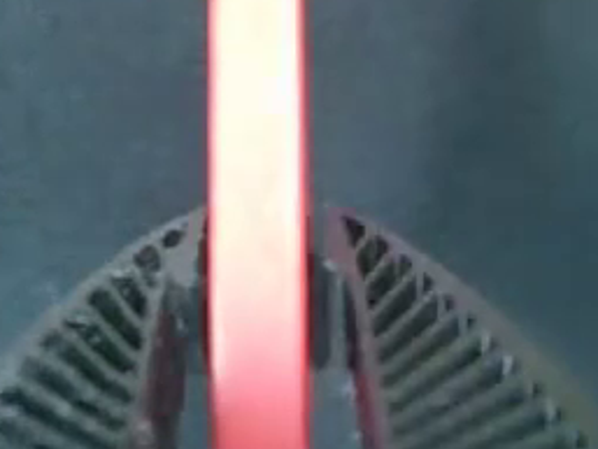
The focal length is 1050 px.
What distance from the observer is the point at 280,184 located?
0.12 meters

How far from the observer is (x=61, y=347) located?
0.353 ft

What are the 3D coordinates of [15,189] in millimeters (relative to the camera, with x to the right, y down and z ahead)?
(-55, -7, 205)

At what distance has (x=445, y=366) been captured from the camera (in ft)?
0.34

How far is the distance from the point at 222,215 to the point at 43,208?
10.1 cm

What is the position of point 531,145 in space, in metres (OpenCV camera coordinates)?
(0.048, -0.016, 0.215)

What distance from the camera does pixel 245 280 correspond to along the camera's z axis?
0.381 ft

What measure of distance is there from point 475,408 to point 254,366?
0.03 meters

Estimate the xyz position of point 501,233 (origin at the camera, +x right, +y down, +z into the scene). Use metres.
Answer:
(0.042, 0.002, 0.223)

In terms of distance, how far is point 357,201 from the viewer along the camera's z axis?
21.5 cm

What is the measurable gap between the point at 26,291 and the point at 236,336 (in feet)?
0.36

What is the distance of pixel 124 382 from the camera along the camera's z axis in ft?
0.34

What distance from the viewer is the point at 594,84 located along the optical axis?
0.21m

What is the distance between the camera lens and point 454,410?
0.324 ft

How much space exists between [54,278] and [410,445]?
0.435ft

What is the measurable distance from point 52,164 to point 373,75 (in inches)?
2.53

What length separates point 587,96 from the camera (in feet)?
0.70
